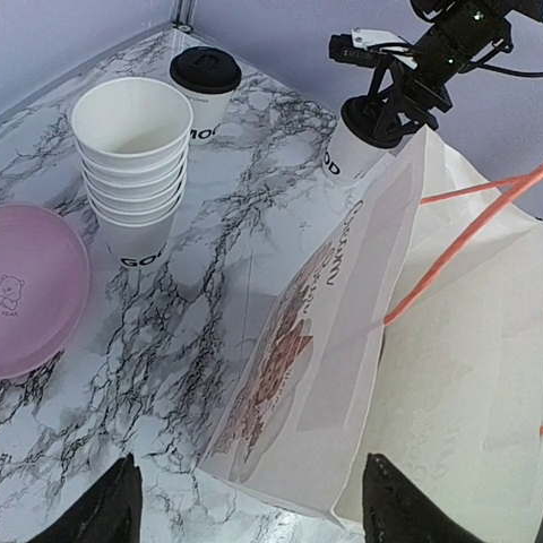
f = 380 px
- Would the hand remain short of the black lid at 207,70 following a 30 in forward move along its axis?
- no
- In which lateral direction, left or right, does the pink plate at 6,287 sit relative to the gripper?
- Horizontally, the pink plate at 6,287 is offset from the gripper to the left.
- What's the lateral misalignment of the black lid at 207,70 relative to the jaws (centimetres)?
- To be in line with the black lid at 207,70, the fingertips should slide 5.0 cm to the left.
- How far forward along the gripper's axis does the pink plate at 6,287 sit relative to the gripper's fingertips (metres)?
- In the pointing direction, the distance still to close between the jaws and the pink plate at 6,287 is 0.256 m.
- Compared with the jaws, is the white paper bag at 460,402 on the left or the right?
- To reach the white paper bag at 460,402, the hand has to go right.
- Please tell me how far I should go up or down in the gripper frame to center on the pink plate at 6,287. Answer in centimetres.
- The up/down offset of the pink plate at 6,287 from the tool axis, in the gripper's frame, is 6.9 cm down.
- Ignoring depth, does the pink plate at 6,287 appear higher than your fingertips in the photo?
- Yes.
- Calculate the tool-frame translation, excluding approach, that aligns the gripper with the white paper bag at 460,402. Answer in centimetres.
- In the gripper's own frame, pointing the fingers straight at the white paper bag at 460,402 calls for a shift of 13.7 cm to the right and 7.5 cm down.
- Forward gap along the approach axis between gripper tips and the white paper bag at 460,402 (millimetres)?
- Along where the gripper points, the separation between its tips and the white paper bag at 460,402 is 99 mm.
